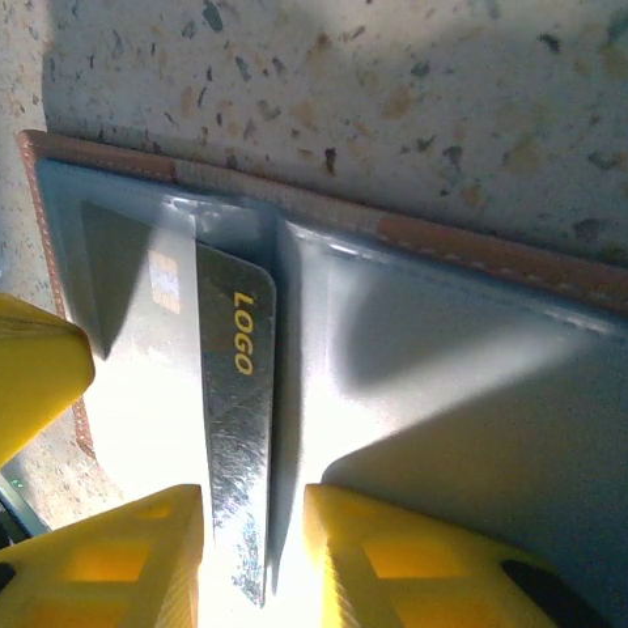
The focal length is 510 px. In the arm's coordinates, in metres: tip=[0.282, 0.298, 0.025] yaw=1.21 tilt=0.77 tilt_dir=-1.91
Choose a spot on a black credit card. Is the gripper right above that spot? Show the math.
Black credit card: at (236, 291)
Where the gripper would land: (282, 485)
Offset right in the image ≈ -0.009 m
Offset up in the image ≈ 0.038 m
Image right, in the arm's axes = (cos(yaw), sin(yaw)) = (cos(1.21), sin(1.21)) = (0.353, 0.936)
Image up, in the arm's axes = (-sin(yaw), cos(yaw)) = (-0.936, 0.353)
Move = offset right × image right + offset up × image up = -0.009 × (0.353, 0.936) + 0.038 × (-0.936, 0.353) = (-0.039, 0.005) m
New position = tip + move = (0.282, 0.298) + (-0.039, 0.005) = (0.243, 0.303) m
Distance to move = √((-0.039)² + 0.005²) = 0.039 m
Lined up (within 0.02 m)? 0.039 ≥ 0.02, so no
